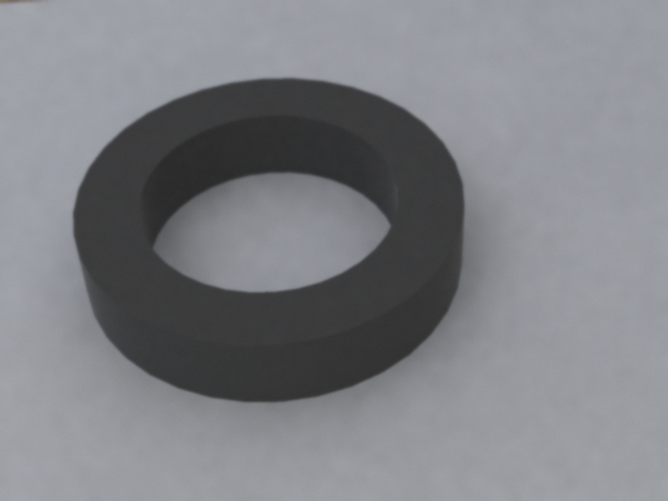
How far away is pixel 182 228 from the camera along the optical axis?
0.418 meters

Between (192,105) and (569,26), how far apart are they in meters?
0.150

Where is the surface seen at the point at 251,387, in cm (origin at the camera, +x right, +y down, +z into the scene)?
(-2.2, 3.7, 36.3)

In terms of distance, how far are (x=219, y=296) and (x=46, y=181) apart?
0.336ft

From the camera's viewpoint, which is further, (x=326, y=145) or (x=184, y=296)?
(x=326, y=145)

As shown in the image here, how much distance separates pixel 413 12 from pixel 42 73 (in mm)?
138

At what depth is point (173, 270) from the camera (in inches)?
14.62

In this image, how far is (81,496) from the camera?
0.348 meters

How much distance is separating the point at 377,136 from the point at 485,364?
0.266ft

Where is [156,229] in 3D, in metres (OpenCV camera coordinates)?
(-0.055, -0.007, 0.414)

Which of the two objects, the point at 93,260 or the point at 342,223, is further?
the point at 342,223

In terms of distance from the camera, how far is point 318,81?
43.0cm

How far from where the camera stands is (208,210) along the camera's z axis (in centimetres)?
42.4

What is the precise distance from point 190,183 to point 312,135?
0.042 m

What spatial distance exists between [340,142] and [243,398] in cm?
9.4

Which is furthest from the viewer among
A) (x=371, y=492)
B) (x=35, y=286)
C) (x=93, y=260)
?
(x=35, y=286)

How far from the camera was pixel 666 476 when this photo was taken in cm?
34.6

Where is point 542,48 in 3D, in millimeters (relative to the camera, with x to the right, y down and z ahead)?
(75, -72, 477)

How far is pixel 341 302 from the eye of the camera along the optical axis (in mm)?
361

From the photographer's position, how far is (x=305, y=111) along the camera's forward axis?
1.375 ft

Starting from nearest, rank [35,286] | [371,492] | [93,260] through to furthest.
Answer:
[371,492]
[93,260]
[35,286]

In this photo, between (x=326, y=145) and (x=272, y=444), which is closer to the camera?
(x=272, y=444)

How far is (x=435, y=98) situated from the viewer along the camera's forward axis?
45.9 centimetres
